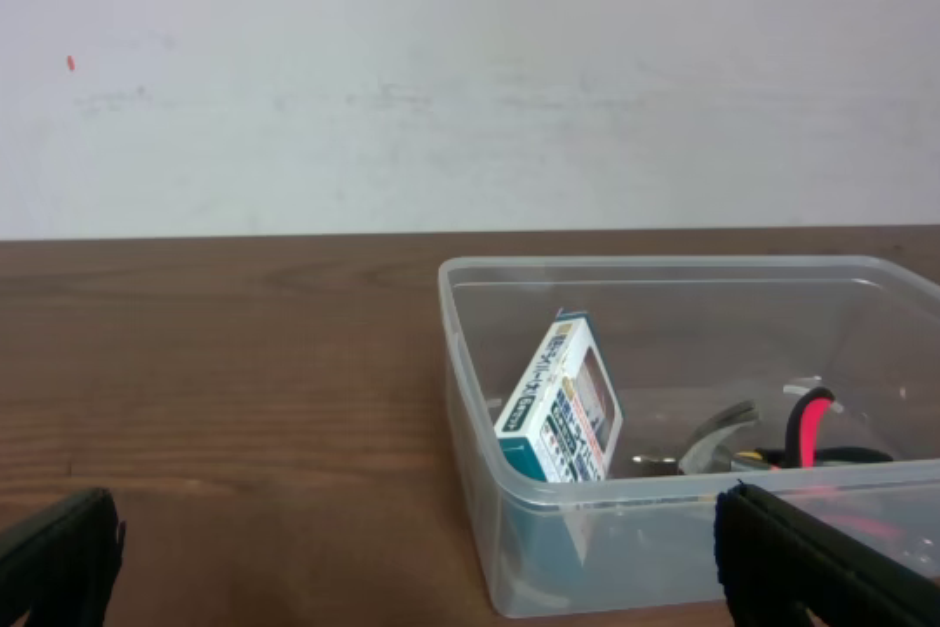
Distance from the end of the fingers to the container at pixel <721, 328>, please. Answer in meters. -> Distance is 0.359 meters.
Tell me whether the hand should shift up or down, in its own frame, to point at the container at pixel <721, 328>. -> It's down.
